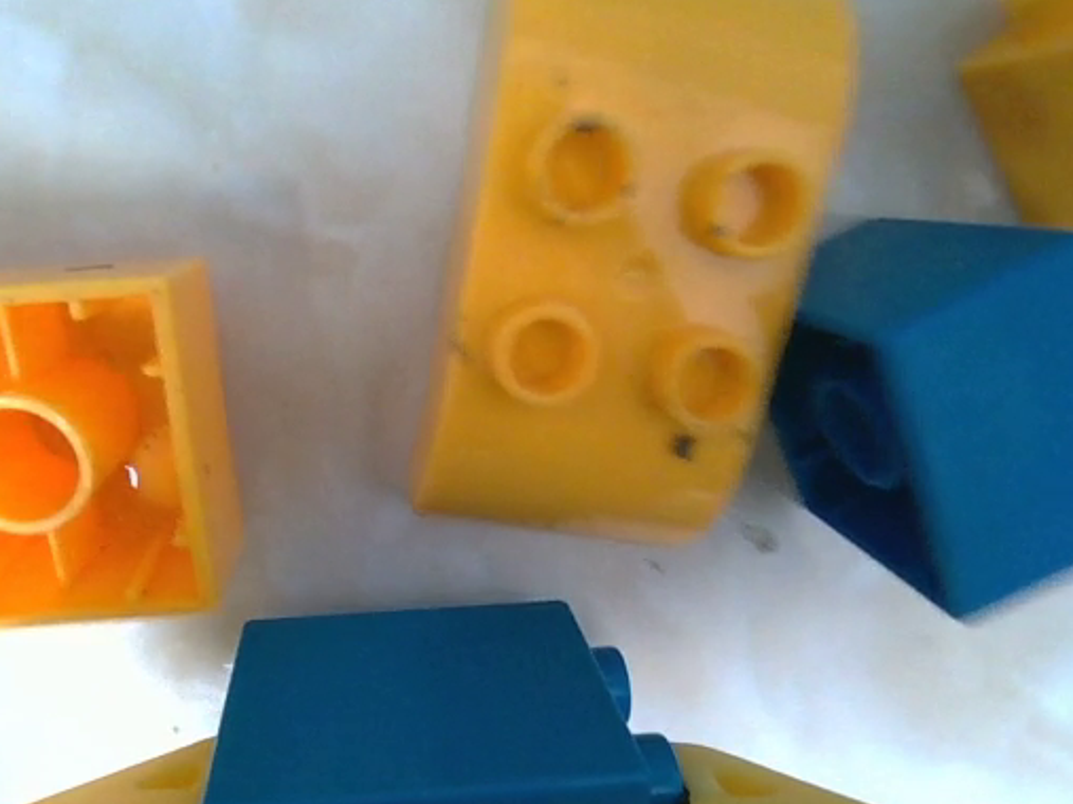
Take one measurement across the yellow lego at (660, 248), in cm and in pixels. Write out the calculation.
Physical size: about 3.1 cm
Opposite edges: (473, 216), (804, 274)
Size in the image = sqrt((804 - 473)^2 + (274 - 216)^2) = 336 px
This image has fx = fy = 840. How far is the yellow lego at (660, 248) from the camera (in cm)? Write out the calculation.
Distance from the camera = focal length * physical size / size in the image = 840 * 3.1 / 336 = 7.8 cm
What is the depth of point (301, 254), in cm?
9.1
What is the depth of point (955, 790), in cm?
12.8
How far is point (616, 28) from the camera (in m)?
0.070
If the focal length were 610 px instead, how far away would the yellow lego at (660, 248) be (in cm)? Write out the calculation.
Distance from the camera = focal length * physical size / size in the image = 610 * 3.1 / 336 = 5.6 cm
